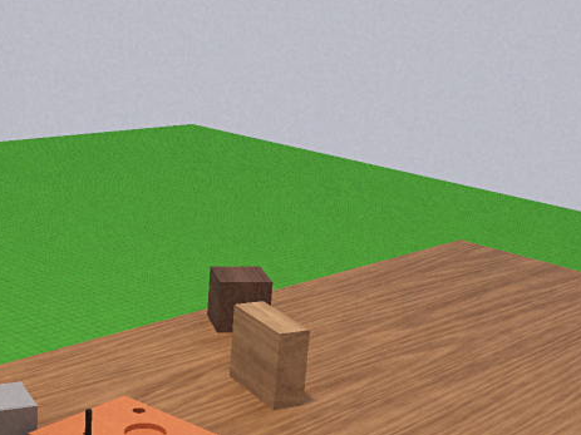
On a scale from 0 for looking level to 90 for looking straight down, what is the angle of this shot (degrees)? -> 14°.
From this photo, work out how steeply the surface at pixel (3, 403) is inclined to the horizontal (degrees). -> 2°.
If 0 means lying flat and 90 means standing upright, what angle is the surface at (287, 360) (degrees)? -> 90°.
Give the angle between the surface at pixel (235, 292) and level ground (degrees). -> 90°.
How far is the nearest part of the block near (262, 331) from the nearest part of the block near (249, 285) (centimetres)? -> 9.6 centimeters.
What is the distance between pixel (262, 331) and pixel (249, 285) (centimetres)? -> 15.2 centimeters.
